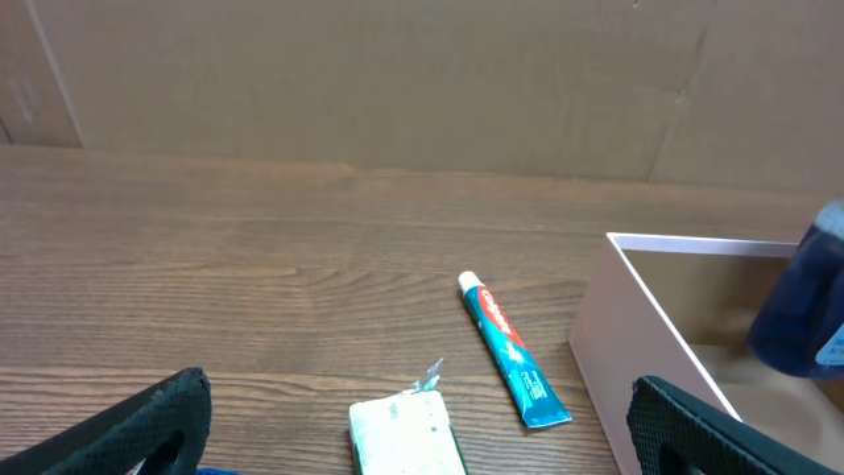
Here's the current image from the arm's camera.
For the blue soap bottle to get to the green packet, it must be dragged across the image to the left.
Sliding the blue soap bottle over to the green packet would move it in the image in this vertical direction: down.
